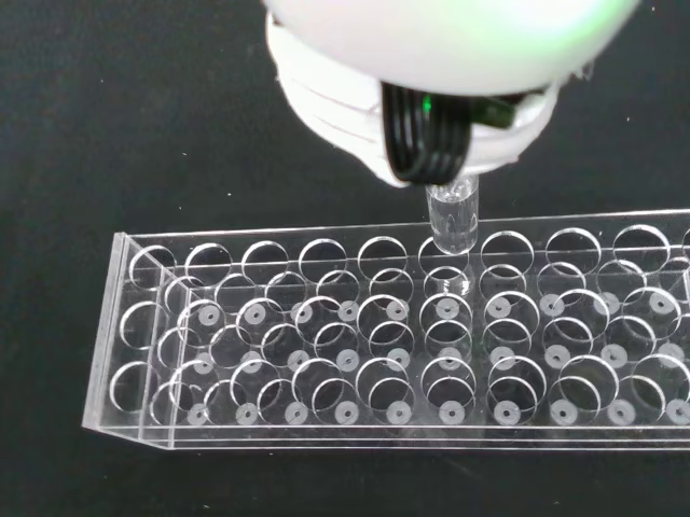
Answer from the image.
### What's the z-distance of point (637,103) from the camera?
34.3 centimeters

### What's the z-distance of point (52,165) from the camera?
38.5 centimeters

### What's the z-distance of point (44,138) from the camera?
39.3 centimeters

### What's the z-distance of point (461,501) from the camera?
28.5 centimeters

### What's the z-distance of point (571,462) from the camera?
28.4 centimeters

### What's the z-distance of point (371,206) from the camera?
34.3 centimeters

